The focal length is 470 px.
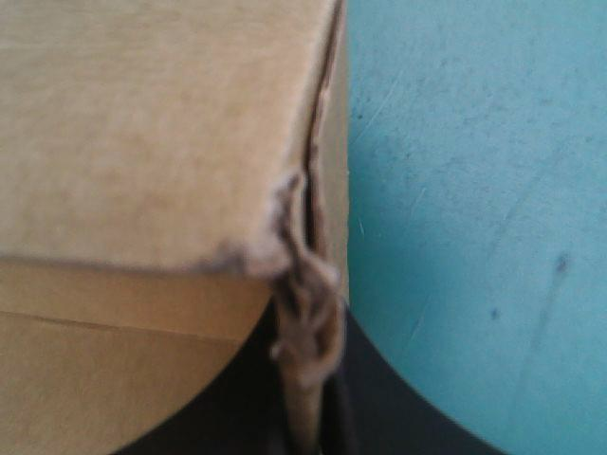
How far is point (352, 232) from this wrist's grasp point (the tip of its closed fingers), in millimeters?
117

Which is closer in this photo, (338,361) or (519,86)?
(338,361)

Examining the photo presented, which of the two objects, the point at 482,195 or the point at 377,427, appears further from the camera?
the point at 482,195

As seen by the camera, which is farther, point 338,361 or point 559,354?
point 559,354

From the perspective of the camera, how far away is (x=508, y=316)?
0.728ft

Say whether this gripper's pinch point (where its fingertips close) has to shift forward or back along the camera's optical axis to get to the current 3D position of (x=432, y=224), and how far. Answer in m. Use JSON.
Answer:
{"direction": "forward", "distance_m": 0.106}

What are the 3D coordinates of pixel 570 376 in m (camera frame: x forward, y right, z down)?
(0.217, 0.123, 0.079)

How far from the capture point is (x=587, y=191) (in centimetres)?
21.5

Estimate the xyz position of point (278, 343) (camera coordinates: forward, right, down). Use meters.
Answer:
(0.092, -0.005, 0.027)

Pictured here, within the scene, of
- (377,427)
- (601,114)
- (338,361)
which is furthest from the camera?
(601,114)

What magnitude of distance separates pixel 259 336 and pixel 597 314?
18.7cm

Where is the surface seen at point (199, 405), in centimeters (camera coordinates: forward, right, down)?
(7.2, -1.6, 3.0)

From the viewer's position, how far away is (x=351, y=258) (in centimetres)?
23.5

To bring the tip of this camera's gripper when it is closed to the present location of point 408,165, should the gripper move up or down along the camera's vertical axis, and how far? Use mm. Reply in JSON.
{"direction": "up", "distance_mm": 52}

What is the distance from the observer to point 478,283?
22.4cm

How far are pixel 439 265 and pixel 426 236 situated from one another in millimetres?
15

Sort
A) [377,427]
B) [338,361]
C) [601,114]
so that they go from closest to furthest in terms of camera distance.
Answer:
[377,427] < [338,361] < [601,114]

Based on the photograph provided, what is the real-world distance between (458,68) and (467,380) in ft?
0.489

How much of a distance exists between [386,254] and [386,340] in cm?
4.3

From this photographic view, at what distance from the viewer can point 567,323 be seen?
217mm

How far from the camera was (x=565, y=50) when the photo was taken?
0.711 ft

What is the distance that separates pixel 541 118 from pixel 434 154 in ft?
0.162

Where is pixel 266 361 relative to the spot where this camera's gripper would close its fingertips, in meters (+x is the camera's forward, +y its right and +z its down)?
(-0.036, -0.008, -0.004)

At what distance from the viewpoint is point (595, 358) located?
0.704 feet

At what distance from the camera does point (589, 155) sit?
215 millimetres

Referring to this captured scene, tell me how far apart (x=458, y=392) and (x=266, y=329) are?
0.541 feet

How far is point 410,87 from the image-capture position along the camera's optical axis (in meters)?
0.230
